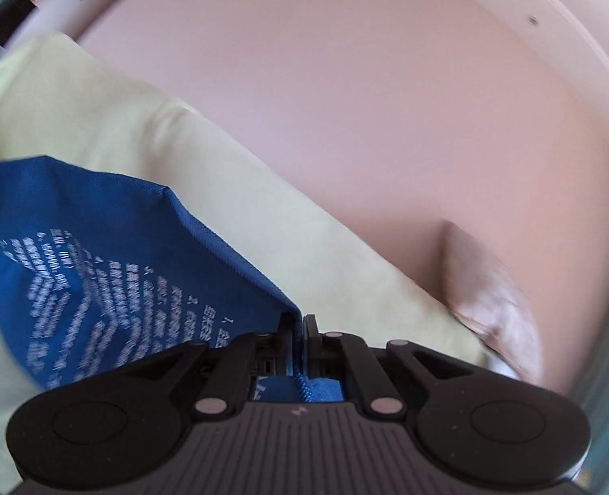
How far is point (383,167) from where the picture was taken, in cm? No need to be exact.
73

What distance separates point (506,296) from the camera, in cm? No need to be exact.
62

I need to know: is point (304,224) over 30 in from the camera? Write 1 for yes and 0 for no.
0

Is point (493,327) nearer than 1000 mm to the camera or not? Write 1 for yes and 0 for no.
1

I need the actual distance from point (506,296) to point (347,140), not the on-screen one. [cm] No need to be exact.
57

